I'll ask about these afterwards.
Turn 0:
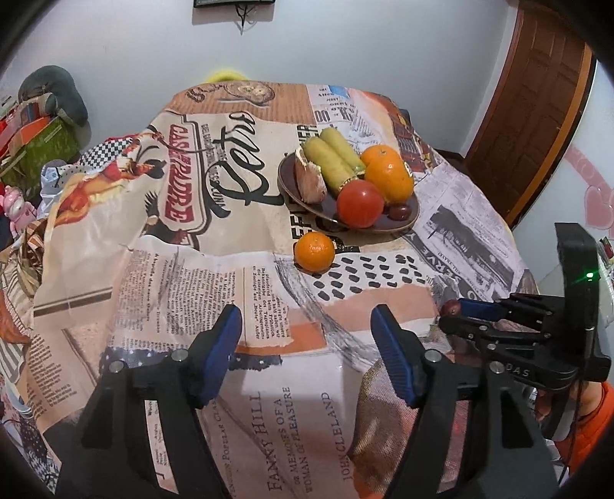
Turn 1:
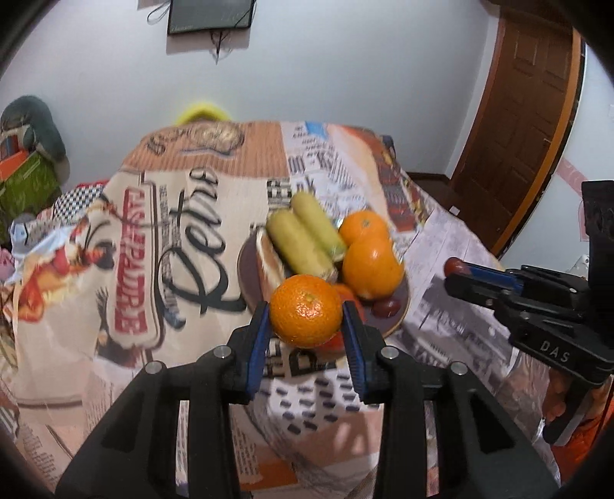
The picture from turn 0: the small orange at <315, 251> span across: 0.039 m
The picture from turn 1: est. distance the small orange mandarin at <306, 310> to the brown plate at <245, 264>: 0.153 m
